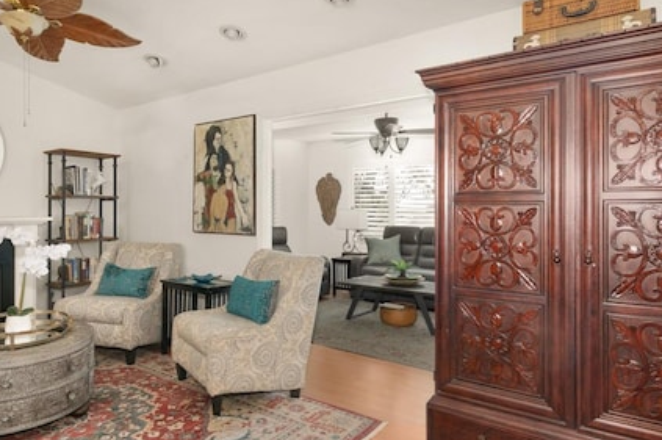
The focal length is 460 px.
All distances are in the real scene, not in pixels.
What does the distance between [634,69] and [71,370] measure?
318 centimetres

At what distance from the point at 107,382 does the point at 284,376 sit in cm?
137

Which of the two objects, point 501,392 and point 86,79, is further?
point 86,79

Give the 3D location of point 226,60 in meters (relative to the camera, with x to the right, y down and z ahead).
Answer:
(-0.90, -1.37, 3.81)

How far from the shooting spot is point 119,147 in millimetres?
5169

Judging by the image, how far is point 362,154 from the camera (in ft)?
24.9

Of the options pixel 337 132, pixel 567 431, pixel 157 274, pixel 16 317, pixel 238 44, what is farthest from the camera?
pixel 337 132

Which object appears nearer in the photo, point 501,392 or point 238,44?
point 501,392

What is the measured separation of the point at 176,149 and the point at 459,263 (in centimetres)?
338

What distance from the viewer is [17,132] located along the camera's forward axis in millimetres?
4193

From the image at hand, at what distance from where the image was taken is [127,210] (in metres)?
5.18

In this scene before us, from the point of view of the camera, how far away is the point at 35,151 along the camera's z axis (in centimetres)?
434

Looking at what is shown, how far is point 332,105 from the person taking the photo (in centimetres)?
373

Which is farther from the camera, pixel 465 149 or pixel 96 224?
pixel 96 224

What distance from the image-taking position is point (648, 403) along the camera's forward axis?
208cm

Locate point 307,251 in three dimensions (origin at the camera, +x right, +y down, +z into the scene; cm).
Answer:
(-43, 53, 802)

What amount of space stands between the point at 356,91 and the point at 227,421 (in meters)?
2.48

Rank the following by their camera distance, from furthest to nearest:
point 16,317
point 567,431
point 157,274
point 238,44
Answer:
point 157,274
point 238,44
point 16,317
point 567,431

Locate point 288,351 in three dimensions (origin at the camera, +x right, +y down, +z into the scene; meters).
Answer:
(-0.29, 0.87, 3.12)

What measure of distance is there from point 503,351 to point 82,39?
2791mm

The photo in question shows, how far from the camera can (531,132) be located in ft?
7.39

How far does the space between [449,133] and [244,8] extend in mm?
1626

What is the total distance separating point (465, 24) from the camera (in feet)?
10.1
